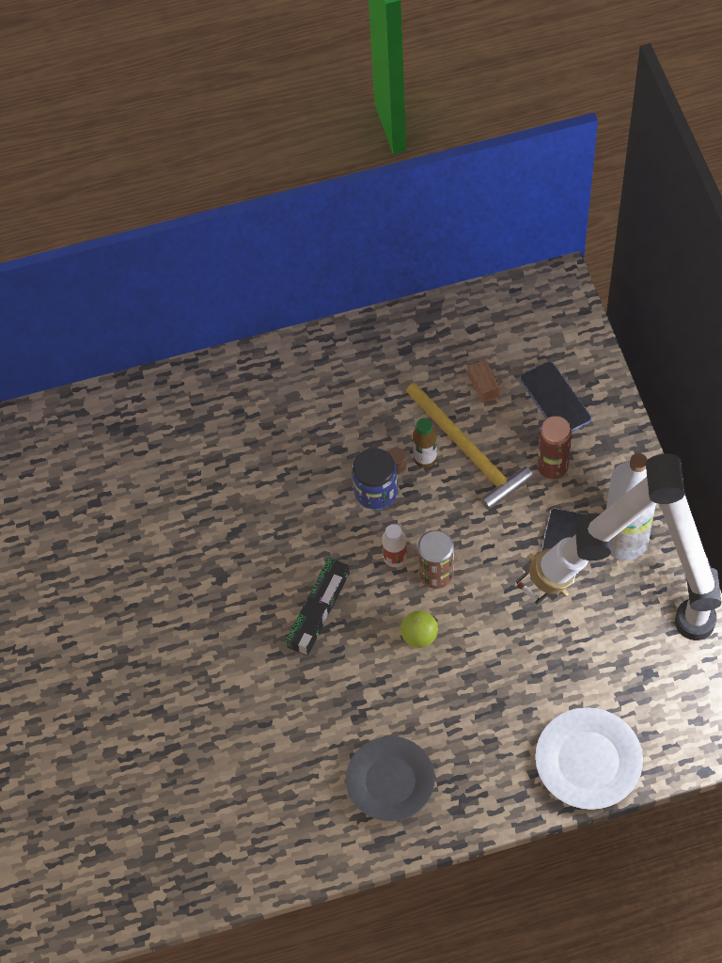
Q1. Please tell me the depth of the bottle at pixel (394,546) as seen from the camera. Answer in m. Round it.
A1. 3.5

Q2. Please tell me the depth of the plate at pixel (390,779) as seen from the camera. Answer in m. Round it.
A2. 3.4

Q3. Please tell me the depth of the block at pixel (483,380) as seen from the camera. Answer in m. Round it.
A3. 3.7

Q4. Please tell me the depth of the jar at pixel (374,479) as seen from the camera. Answer in m. Round it.
A4. 3.6

Q5. Please tell me the depth of the spot at pixel (649,534) as seen from the camera. Answer in m. Round it.
A5. 3.5

Q6. Please tell me the depth of the spot at pixel (608,796) as seen from the camera. Answer in m. Round it.
A6. 3.3

